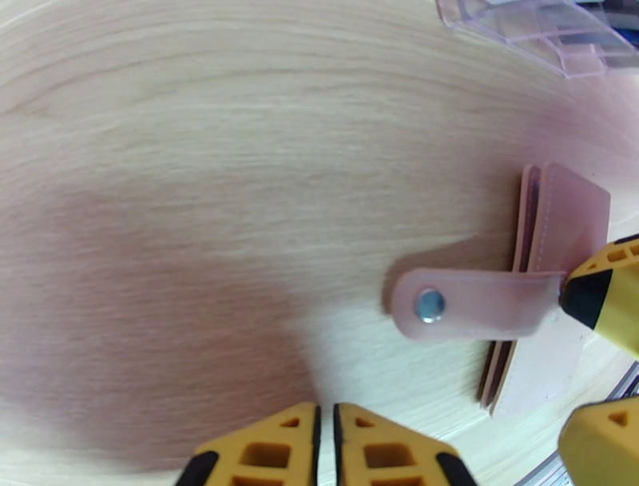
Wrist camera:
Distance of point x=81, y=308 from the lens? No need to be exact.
around 7 cm
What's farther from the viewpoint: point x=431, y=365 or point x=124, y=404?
point x=431, y=365
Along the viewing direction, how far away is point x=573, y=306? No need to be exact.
around 10 cm
